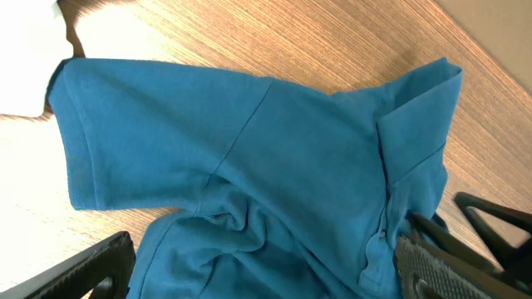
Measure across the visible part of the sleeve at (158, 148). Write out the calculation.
Actual size ≈ 13.4 cm
Edge pixels: (157, 206), (160, 62)
Apparent size = √((160 - 157)² + (206 - 62)²) = 144 px
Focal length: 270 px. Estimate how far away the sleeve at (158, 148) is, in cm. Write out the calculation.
Depth = focal length · actual size / apparent size = 270 · 13.4 / 144 = 25.1 cm
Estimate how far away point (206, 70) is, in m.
0.262
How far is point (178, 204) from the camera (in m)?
0.250
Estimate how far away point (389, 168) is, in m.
0.313
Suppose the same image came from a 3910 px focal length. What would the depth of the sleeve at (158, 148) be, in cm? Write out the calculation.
Depth = focal length · actual size / apparent size = 3910 · 13.4 / 144 = 363.8 cm
